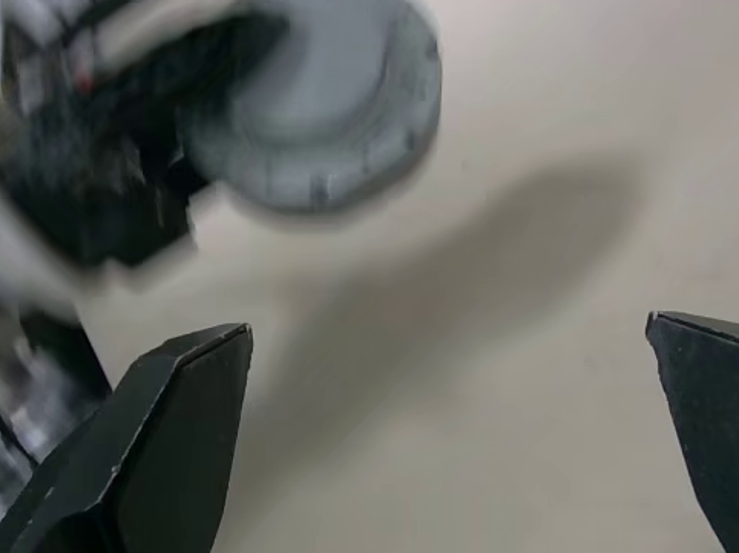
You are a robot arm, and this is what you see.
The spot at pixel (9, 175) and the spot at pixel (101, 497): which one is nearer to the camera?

The spot at pixel (101, 497).

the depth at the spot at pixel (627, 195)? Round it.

9 inches.

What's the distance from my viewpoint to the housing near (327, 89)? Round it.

7 inches.

